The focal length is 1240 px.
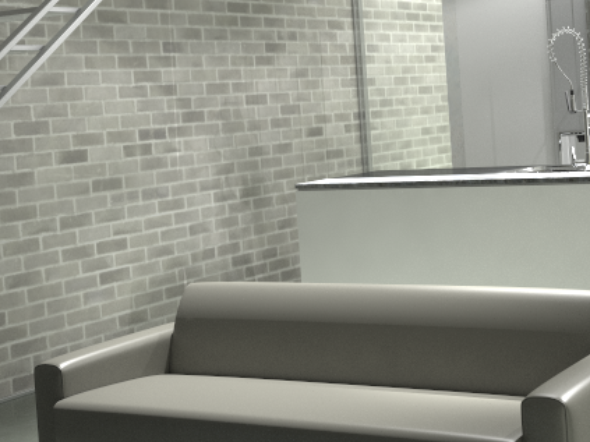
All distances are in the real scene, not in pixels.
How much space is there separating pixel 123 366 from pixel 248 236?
3456mm

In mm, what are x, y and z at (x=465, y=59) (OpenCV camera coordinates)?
(1139, -1083, 8186)

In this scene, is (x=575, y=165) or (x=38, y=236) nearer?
(x=575, y=165)

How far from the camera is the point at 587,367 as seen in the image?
381 centimetres

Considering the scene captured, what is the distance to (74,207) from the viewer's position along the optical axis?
6.96m

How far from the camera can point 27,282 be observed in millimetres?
6677

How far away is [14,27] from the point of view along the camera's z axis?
21.6 ft

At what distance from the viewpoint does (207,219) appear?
26.0 feet

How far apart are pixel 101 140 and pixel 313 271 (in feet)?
4.75

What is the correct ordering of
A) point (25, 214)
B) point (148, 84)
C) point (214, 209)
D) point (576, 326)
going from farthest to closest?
point (214, 209)
point (148, 84)
point (25, 214)
point (576, 326)

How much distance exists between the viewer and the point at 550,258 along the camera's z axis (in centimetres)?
598

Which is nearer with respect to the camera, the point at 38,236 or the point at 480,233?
the point at 480,233

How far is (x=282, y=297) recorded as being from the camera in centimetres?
486

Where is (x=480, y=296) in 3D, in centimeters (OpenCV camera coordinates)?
(66, 27, 440)

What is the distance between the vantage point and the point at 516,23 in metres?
7.95

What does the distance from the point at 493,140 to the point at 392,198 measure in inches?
76.0

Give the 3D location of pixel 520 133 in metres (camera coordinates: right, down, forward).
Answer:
(1.48, -0.57, 8.02)

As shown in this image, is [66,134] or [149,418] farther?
[66,134]

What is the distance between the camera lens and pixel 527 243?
19.8 feet

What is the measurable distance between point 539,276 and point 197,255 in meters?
2.55

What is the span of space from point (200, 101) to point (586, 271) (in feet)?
9.78

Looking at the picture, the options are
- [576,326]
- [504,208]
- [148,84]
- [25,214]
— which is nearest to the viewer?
[576,326]

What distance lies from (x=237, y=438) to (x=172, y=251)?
3.62 metres
